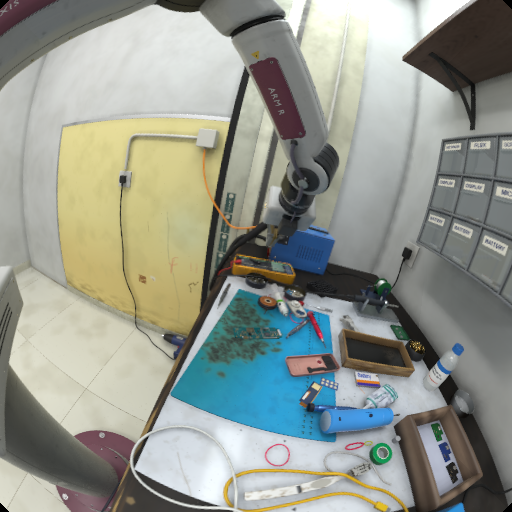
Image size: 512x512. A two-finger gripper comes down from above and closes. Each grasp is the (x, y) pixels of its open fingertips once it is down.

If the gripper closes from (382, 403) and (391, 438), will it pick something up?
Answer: No

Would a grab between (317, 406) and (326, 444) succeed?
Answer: No

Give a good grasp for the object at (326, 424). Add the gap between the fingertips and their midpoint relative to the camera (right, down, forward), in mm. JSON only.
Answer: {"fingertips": [[343, 403], [358, 446]], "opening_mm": 78, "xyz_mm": [138, 244, 221]}

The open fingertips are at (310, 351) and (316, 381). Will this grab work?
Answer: Yes

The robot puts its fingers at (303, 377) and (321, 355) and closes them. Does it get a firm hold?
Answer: No

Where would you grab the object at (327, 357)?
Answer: [[306, 352], [319, 380]]

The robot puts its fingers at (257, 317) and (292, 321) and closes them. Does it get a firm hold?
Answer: No

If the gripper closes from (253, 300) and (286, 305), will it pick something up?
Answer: Yes

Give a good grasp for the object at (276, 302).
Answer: [[253, 299], [285, 302]]

